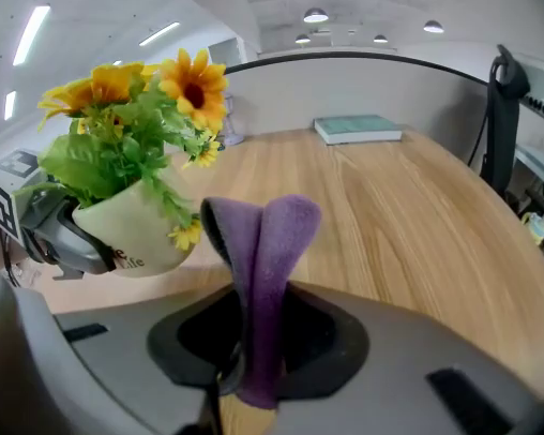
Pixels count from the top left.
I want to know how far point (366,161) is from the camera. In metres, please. Its depth is about 0.332 metres.
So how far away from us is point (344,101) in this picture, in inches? It's 17.8 inches away.
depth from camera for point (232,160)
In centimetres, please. 43.1 centimetres from the camera.
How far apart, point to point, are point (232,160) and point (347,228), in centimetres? About 35.2 centimetres, straight-line.
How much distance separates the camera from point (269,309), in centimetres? Roughly 9.4 centimetres from the viewpoint.
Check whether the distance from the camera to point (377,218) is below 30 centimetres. yes
